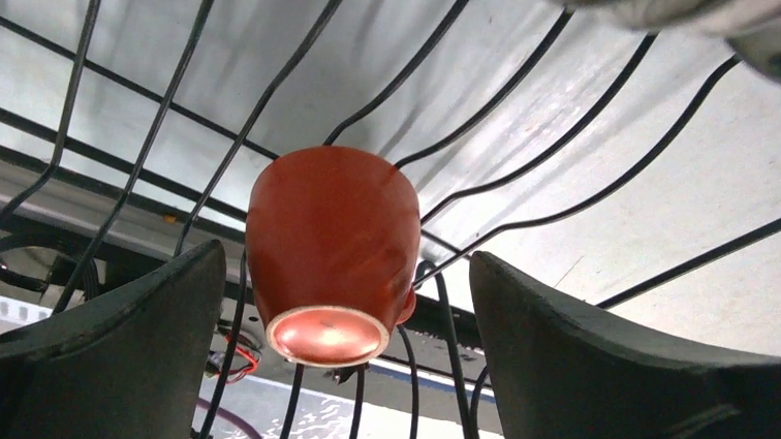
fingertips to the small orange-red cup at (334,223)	2 cm.
